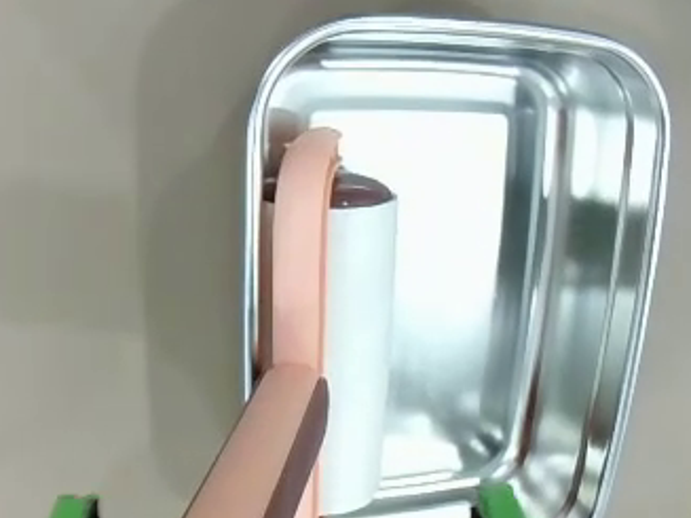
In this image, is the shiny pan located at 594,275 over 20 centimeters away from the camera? Yep
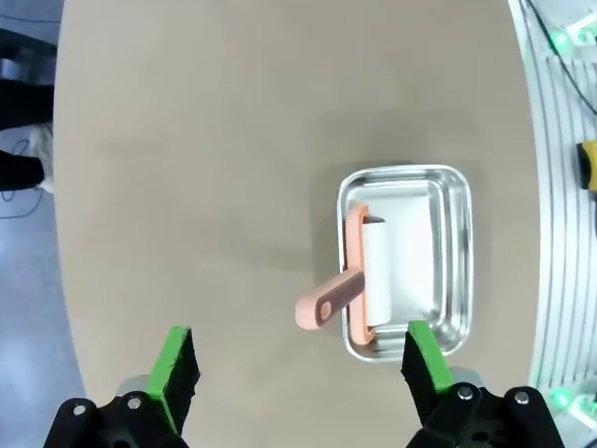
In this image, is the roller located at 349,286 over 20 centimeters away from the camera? Yep
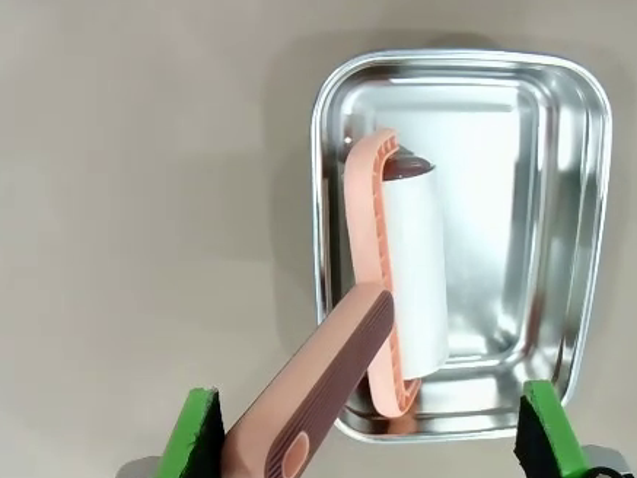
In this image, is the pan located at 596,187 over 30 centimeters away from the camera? Nope
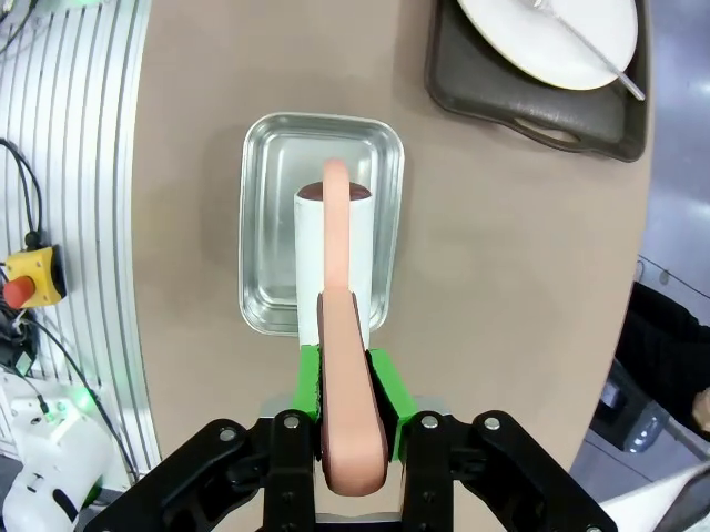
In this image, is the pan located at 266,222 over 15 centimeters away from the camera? Yep
